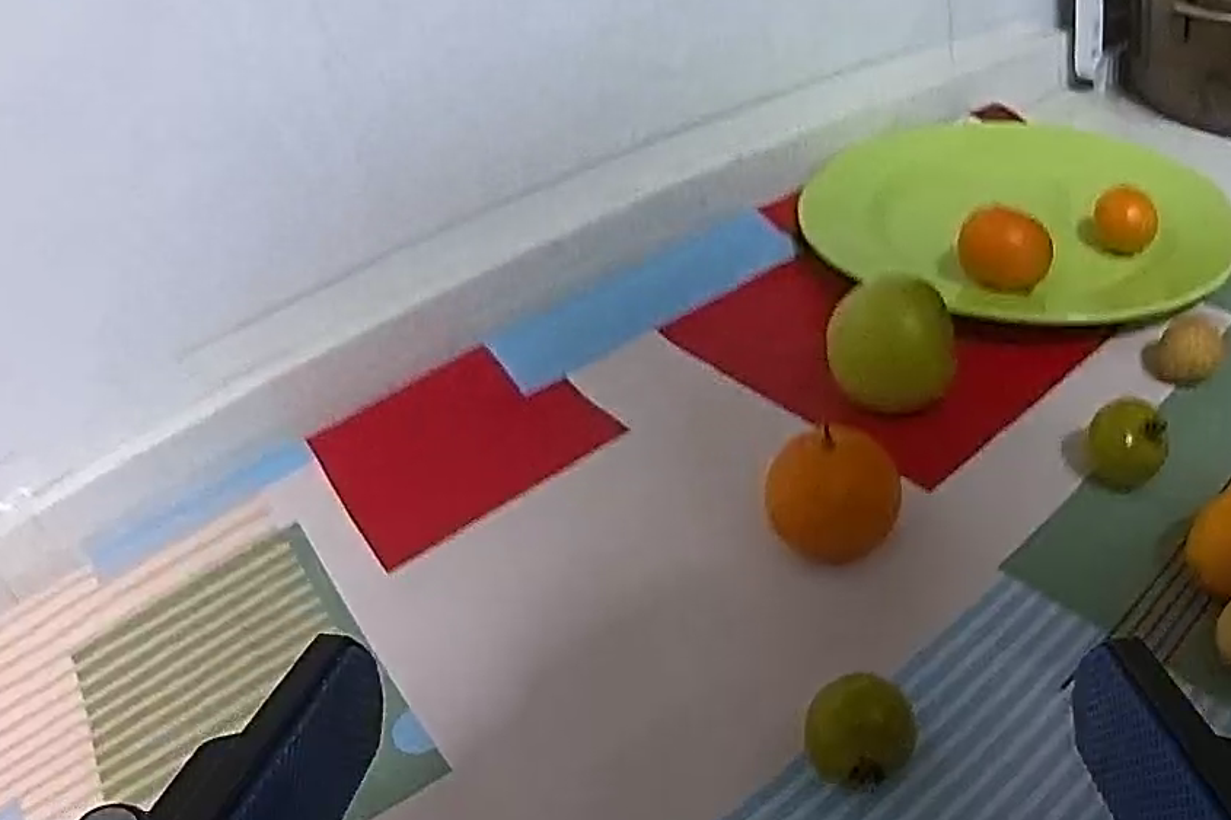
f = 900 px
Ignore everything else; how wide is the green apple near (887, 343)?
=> 4.6 centimeters.
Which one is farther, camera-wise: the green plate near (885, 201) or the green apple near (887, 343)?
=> The green plate.
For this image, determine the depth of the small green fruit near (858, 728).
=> 19.5 centimeters.
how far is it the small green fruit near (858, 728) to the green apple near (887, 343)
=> 14.4 centimeters.
